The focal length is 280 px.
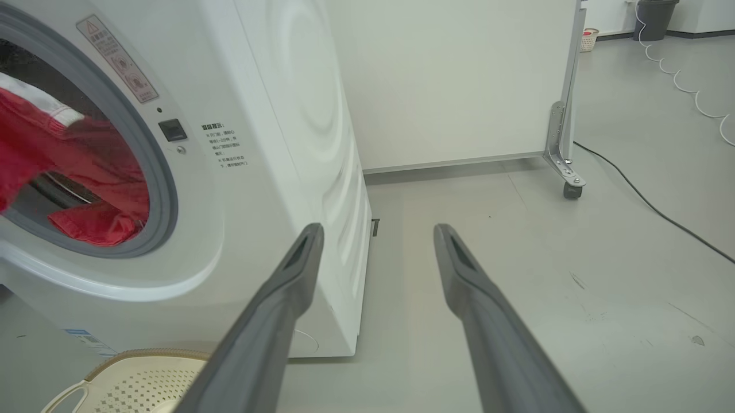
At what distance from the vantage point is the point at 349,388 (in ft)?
1.497

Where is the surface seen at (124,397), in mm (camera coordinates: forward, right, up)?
(431, -394, -313)

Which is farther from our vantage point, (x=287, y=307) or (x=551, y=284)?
(x=551, y=284)

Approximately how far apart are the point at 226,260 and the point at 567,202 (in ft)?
2.638

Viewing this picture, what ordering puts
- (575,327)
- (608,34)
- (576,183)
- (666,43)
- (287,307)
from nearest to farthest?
(287,307)
(575,327)
(576,183)
(666,43)
(608,34)

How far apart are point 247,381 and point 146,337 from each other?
23.10 inches

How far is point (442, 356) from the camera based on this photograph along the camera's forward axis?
18.71 inches

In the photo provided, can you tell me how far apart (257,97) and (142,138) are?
129 millimetres

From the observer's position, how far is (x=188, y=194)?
311 millimetres

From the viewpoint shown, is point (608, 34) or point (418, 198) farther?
point (608, 34)

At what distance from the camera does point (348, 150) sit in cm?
58.8

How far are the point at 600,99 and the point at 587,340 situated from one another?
1.217 m

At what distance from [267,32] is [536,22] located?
0.648 m

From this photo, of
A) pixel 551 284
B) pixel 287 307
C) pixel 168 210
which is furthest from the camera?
pixel 551 284

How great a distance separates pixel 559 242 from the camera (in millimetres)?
633

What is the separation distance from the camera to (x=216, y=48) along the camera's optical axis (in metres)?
0.209

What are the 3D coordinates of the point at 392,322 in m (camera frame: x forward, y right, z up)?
(0.542, 0.049, -0.226)

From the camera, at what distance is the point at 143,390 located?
1.477 ft

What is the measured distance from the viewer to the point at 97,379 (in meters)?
0.404

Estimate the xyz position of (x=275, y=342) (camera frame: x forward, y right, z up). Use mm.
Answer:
(63, -21, -31)

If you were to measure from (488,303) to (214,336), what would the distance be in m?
0.515

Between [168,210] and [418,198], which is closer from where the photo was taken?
[168,210]

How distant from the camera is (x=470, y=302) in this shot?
73mm
